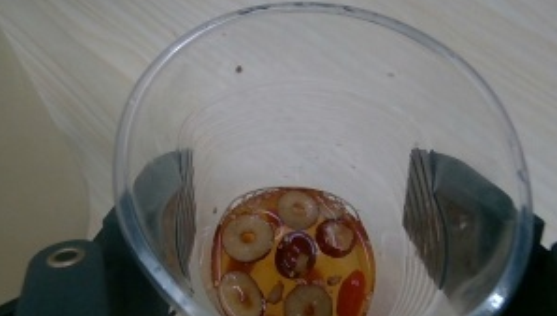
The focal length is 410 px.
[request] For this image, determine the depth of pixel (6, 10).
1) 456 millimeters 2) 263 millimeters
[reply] 2)
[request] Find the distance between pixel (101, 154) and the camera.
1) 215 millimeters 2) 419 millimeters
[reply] 1)
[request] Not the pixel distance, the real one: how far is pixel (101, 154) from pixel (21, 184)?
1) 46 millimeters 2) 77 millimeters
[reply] 2)
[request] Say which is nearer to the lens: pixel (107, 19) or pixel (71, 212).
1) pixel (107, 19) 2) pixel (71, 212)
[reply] 2)
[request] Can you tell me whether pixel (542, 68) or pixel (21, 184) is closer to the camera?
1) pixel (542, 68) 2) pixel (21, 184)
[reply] 2)
